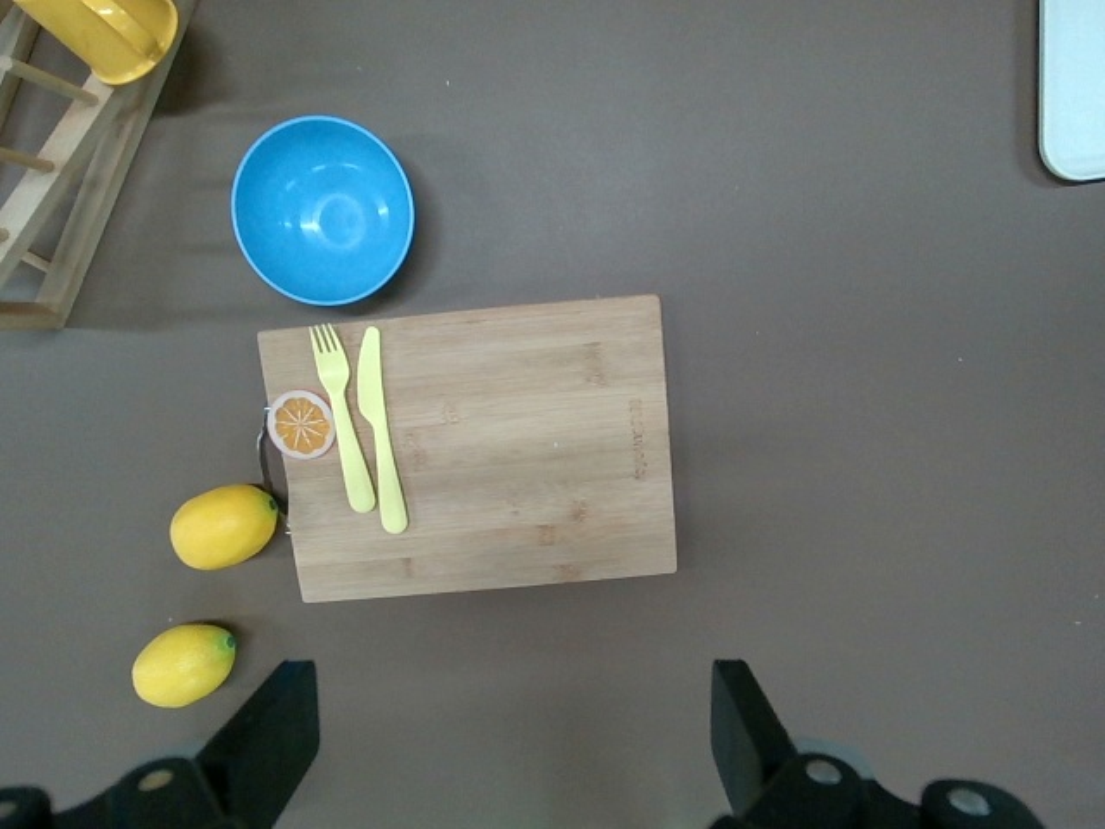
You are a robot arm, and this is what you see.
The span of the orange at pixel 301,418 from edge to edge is 5.6 centimeters.
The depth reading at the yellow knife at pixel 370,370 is 54.9 centimeters.
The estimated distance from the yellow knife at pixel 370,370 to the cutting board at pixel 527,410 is 13.3 centimeters.
